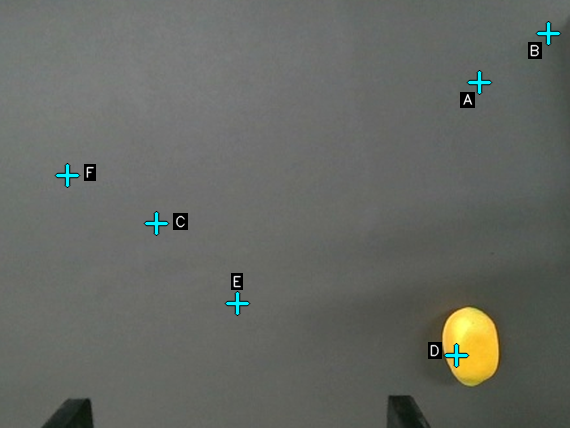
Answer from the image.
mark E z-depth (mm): 544
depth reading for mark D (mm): 513
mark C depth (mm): 532
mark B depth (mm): 495
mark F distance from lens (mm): 527
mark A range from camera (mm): 503
